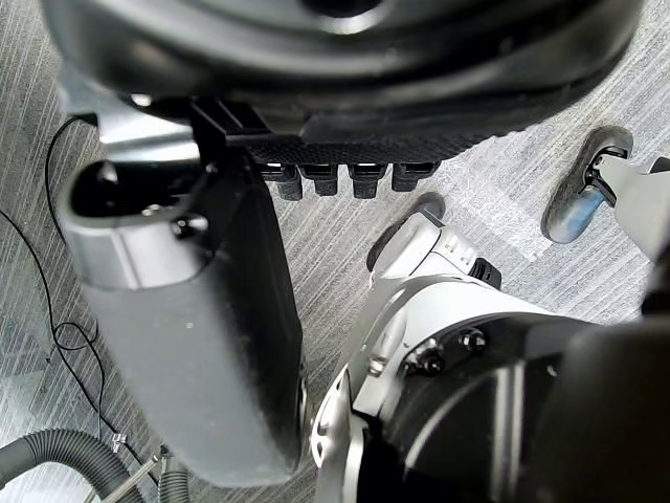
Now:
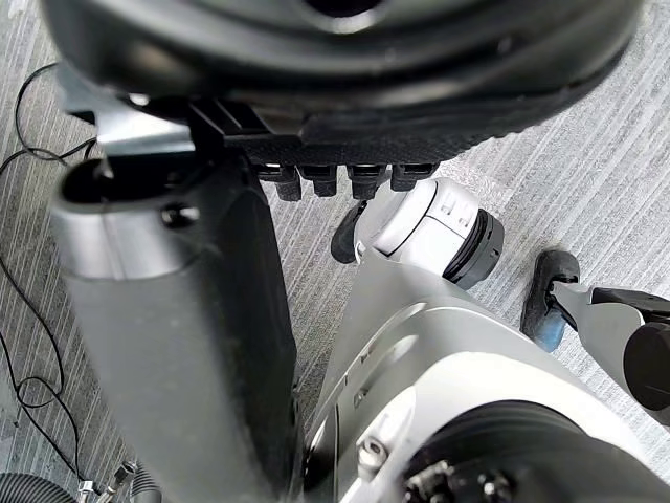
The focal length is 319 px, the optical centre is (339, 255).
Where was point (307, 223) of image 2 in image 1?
[346, 231]
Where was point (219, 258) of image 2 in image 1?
on the gripper
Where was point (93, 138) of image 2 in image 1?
hidden
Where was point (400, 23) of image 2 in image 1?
on the gripper
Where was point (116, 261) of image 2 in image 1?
moved
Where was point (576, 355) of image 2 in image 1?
hidden
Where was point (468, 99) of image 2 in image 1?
on the gripper
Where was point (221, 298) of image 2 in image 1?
on the gripper
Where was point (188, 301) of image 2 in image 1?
moved
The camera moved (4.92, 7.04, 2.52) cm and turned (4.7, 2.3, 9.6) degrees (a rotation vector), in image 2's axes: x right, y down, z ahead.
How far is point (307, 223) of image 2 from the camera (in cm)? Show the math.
Same point in image 1: (346, 231)
Lens distortion: small
Corrected for the turn = (346, 231) rotated by (-4.7, -2.3, -9.6) degrees = (331, 257)
Shift in y = 257 - 223 = 34 px
Pixels from centre = 257 - 255 = 2 px
Depth = (focal length * move down - pixels from centre * move ahead) / shift = (319 * 7.04 - 2 * 2.52) / 34 = (2245.76 - 5.04) / 34 = 2240.72 / 34 = 65.9 cm
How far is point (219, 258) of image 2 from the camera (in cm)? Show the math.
Same point in image 1: it moves with the camera, so can't triangulate
Depth by eye: about 4.9 cm
